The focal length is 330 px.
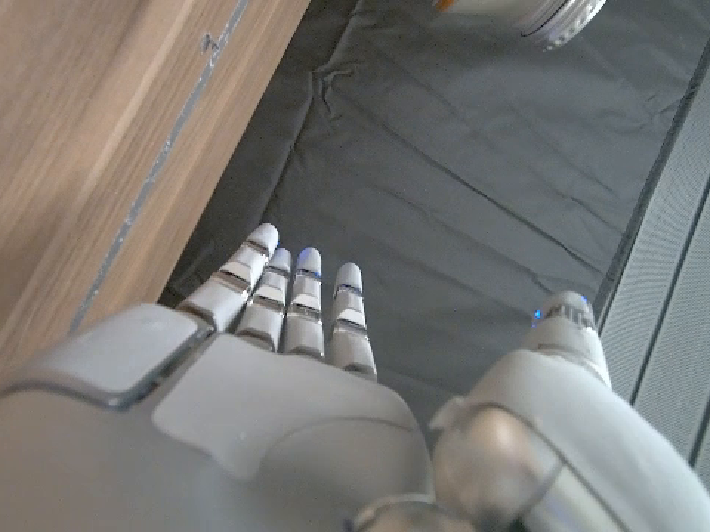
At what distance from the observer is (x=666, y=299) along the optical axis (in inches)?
45.80

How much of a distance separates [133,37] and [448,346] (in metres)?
0.65

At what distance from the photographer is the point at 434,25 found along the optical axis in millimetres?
638

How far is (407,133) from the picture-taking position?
626 millimetres

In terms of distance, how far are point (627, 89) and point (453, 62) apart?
0.44 metres

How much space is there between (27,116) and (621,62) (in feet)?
3.39

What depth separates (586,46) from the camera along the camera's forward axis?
0.75 metres

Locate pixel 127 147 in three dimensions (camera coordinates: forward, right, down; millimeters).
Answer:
(209, -149, -72)

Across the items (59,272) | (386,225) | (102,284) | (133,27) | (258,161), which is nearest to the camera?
(133,27)

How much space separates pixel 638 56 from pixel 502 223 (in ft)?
1.62

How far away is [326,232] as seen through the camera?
1.922ft

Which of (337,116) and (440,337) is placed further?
(440,337)

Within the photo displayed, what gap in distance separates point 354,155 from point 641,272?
104.1 cm

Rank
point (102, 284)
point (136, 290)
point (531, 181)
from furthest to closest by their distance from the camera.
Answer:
point (531, 181), point (136, 290), point (102, 284)

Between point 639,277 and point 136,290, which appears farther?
point 639,277

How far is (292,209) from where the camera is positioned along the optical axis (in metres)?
0.57

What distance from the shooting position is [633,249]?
0.82 meters

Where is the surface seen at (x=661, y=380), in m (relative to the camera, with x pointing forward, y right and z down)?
(1.206, 1.067, 0.373)

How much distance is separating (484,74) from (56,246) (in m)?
0.73

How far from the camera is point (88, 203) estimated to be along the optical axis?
0.629 feet

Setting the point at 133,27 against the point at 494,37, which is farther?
the point at 494,37

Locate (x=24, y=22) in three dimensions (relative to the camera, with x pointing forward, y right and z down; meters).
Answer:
(0.109, -0.114, -0.077)

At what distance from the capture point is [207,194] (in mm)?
494
